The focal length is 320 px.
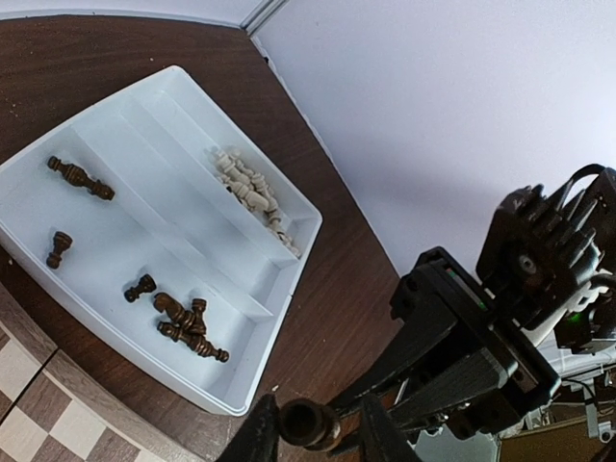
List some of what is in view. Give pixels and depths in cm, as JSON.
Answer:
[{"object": "white tray", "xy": [144, 174], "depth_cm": 28.7}]

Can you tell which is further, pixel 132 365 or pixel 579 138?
pixel 579 138

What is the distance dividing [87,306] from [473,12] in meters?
0.653

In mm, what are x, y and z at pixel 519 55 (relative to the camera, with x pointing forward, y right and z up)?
(413, 341, 312)

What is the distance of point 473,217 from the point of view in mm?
562

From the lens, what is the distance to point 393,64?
522 millimetres

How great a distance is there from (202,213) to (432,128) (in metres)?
0.427

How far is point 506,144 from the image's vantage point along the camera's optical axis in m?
0.484

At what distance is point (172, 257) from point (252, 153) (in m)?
0.163

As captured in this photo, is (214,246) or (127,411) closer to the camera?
(127,411)

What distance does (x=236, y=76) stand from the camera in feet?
1.546

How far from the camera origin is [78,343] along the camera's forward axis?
0.192 meters

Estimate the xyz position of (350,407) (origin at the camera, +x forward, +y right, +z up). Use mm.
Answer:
(123, 14, -70)

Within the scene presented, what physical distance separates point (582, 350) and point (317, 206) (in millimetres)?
401

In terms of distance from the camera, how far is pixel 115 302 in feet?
0.738

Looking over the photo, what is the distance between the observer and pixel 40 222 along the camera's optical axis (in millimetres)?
194

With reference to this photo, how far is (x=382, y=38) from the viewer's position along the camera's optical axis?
0.510 metres

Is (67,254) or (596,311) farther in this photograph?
(67,254)
